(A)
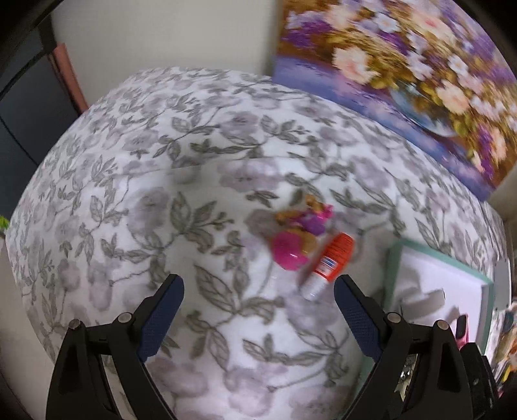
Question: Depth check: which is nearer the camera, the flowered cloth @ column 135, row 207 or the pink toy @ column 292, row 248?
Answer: the pink toy

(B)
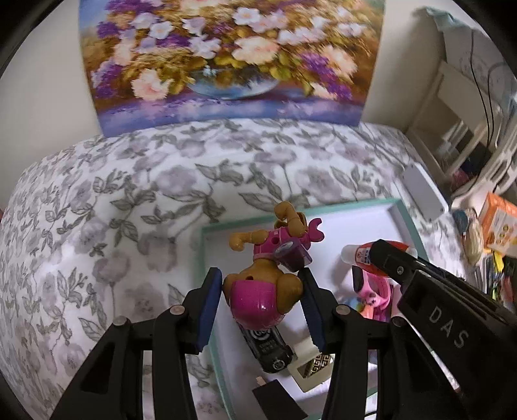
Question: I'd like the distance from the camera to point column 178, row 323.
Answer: ~0.067 m

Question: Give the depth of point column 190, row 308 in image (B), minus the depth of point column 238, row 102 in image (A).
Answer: -0.231 m

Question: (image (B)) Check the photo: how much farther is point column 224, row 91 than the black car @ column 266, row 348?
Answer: ~0.155 m

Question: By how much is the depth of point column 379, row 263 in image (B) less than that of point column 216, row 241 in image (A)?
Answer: 0.089 m

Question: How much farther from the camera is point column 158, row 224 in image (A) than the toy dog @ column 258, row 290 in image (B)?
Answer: 0.118 m

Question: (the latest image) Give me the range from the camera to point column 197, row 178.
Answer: ~0.275 m

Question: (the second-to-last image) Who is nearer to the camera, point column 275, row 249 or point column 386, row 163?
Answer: point column 275, row 249

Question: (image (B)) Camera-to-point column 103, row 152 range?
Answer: ~0.307 m

